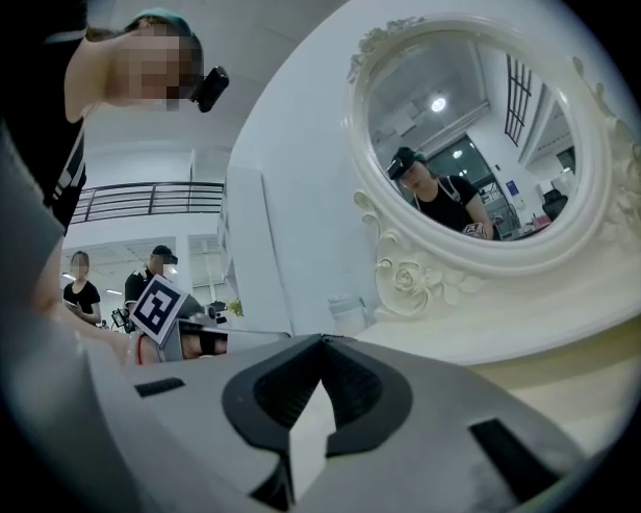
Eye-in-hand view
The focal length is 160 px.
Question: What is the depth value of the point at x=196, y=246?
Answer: 291.4 centimeters

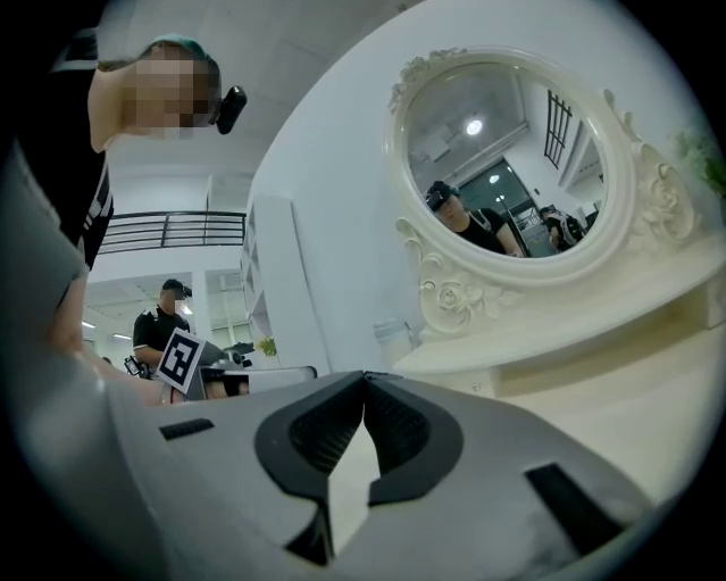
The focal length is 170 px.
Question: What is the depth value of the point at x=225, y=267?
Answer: 249.2 centimeters

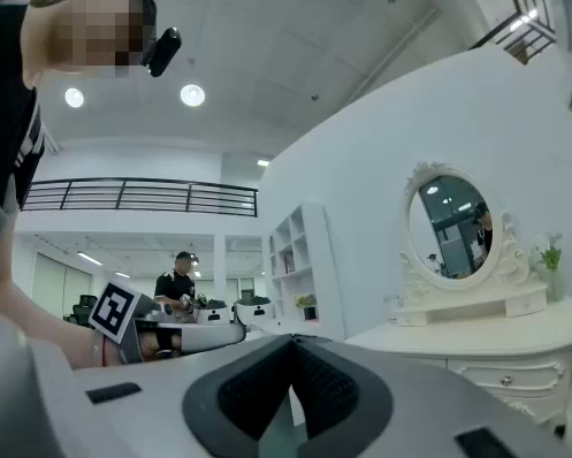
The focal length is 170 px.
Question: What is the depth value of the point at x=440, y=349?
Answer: 37.4 centimeters

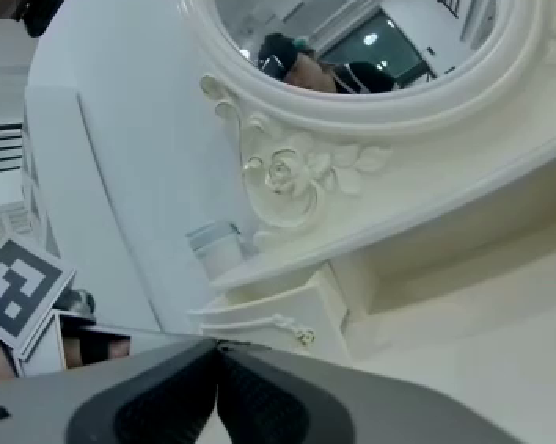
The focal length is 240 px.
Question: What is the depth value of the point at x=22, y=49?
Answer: 198.3 centimeters

